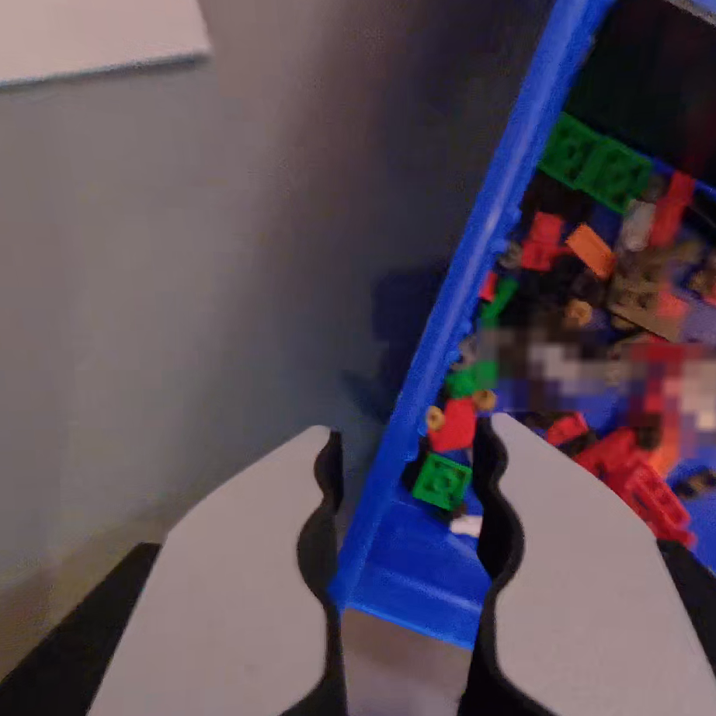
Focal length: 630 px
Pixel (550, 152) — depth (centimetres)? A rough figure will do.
It's 19 centimeters away.
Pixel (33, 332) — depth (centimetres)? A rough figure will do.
It's 18 centimeters away.
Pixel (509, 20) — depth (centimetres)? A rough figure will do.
It's 19 centimeters away.
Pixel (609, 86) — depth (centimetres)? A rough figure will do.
It's 16 centimeters away.
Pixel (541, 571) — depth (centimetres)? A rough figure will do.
It's 8 centimeters away.
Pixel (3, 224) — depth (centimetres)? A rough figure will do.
It's 18 centimeters away.
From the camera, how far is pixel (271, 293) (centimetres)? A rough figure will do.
19 centimeters, roughly.
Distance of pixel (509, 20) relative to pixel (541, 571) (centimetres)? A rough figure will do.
Somewhere around 16 centimeters.
